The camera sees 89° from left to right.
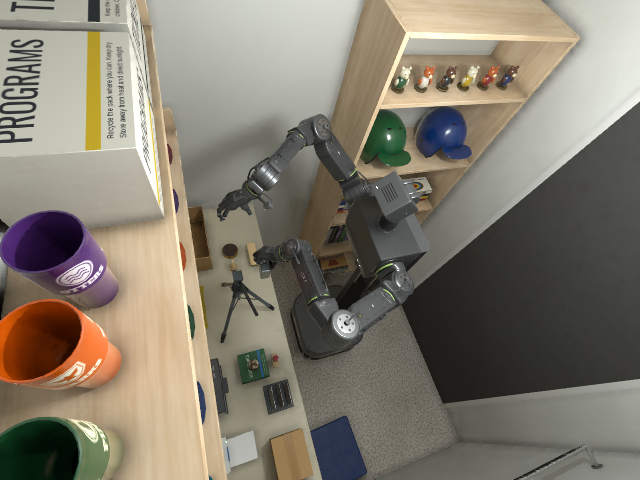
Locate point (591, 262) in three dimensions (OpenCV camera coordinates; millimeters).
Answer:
(1044, 86, 1262)

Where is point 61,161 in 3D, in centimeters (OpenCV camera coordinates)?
(-38.1, -11.6, 48.3)

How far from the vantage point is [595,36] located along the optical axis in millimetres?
1133

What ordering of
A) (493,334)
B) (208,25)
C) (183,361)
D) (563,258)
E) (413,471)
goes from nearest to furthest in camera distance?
(183,361) → (208,25) → (563,258) → (493,334) → (413,471)

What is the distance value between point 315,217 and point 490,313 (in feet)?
3.69

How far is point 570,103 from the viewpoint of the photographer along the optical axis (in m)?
1.24

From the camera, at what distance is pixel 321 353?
2.12 metres

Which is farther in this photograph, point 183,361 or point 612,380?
point 612,380

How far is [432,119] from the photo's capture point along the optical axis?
61.25 inches

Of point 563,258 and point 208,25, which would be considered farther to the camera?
point 563,258

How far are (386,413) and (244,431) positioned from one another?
1.24m

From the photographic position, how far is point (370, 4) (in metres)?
1.08

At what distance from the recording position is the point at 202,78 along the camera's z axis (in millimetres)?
1193

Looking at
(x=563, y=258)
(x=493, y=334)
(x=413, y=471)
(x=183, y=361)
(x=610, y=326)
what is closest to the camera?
(x=183, y=361)

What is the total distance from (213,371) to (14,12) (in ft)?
3.81

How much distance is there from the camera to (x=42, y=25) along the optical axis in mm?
605

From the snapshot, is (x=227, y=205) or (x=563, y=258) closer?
(x=227, y=205)

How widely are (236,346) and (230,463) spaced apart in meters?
0.45

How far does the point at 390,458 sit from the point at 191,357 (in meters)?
2.09

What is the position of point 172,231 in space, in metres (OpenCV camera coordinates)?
(-0.297, -0.017, 0.661)

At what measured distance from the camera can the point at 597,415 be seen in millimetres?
1343

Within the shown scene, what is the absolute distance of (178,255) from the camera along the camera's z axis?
639mm

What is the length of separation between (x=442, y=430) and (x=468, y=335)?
0.79 meters
